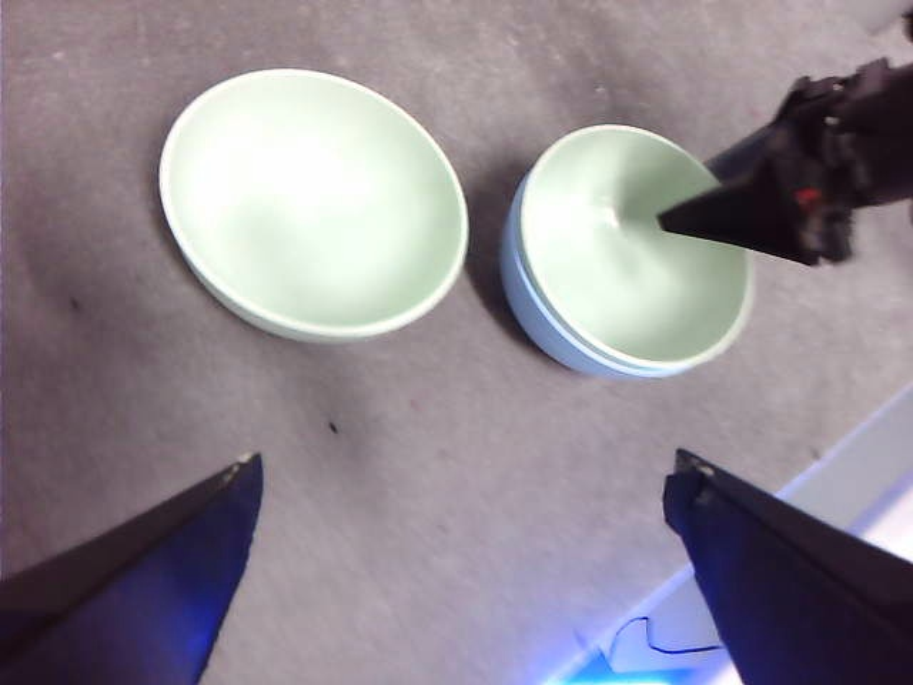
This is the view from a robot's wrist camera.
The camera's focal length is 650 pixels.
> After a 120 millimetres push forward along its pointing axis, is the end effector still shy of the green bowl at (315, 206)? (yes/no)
yes
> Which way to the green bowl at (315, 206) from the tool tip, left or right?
left
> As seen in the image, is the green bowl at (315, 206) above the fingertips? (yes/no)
yes
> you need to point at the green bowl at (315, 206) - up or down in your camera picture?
up
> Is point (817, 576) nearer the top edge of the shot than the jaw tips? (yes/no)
no
